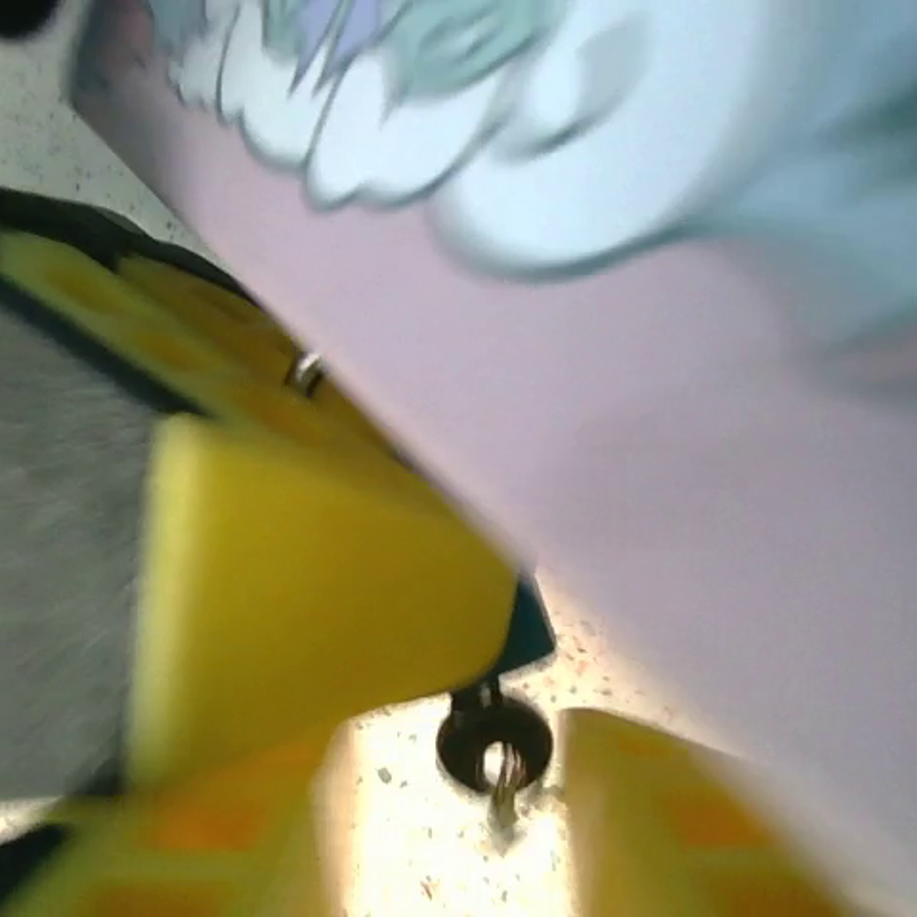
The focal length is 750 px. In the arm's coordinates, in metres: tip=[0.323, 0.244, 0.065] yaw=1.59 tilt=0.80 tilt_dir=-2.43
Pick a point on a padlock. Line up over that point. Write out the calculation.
Padlock: pixel (488, 736)
Going straight down, the gripper lands at: (457, 743)
Gap right in the image ≈ 0.006 m
Gap up in the image ≈ 0.002 m
Image right, in the arm's axes = (cos(yaw), sin(yaw)) = (cos(1.59), sin(1.59)) = (-0.019, 1.000)
Image up, in the arm's axes = (-sin(yaw), cos(yaw)) = (-1.000, -0.019)
Move = gap right * image right + gap up * image up = 0.006 * (-0.019, 1.000) + 0.002 * (-1.000, -0.019) = (-0.002, 0.006) m
New position = tip + move = (0.323, 0.244) + (-0.002, 0.006) = (0.321, 0.250) m
Distance to move = sqrt((-0.002)^2 + 0.006^2) = 0.006 m
Lined up to begin with (within 0.02 m)? 0.006 < 0.02, so yes
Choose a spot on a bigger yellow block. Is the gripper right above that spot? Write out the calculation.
Bigger yellow block: pixel (291, 574)
Going straight down, the gripper lands at: (457, 743)
Gap right in the image ≈ 0.004 m
Gap up in the image ≈ 0.022 m
Image right, in the arm's axes = (cos(yaw), sin(yaw)) = (cos(1.59), sin(1.59)) = (-0.019, 1.000)
Image up, in the arm's axes = (-sin(yaw), cos(yaw)) = (-1.000, -0.019)
Move = gap right * image right + gap up * image up = 0.004 * (-0.019, 1.000) + 0.022 * (-1.000, -0.019) = (-0.022, 0.004) m
New position = tip + move = (0.323, 0.244) + (-0.022, 0.004) = (0.301, 0.248) m
Distance to move = sqrt((-0.022)^2 + 0.004^2) = 0.022 m
Lined up (within 0.02 m)? 0.022 >= 0.02, so no
